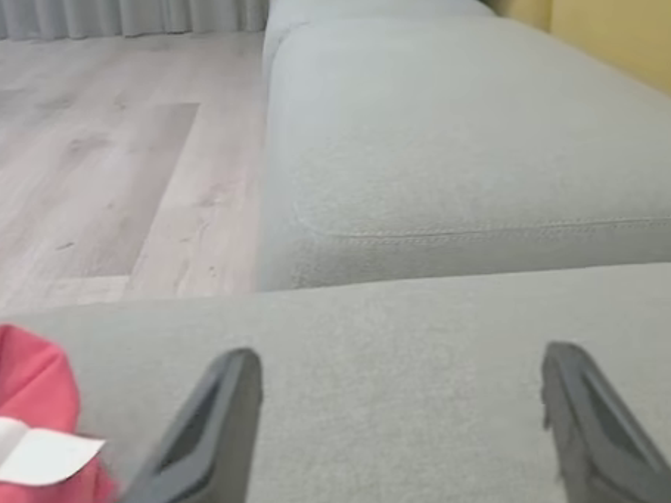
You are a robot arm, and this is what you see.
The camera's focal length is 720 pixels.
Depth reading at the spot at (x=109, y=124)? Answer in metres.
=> The depth is 2.20 metres.
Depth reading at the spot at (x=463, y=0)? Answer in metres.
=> The depth is 1.85 metres.
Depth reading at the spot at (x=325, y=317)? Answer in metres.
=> The depth is 0.42 metres.
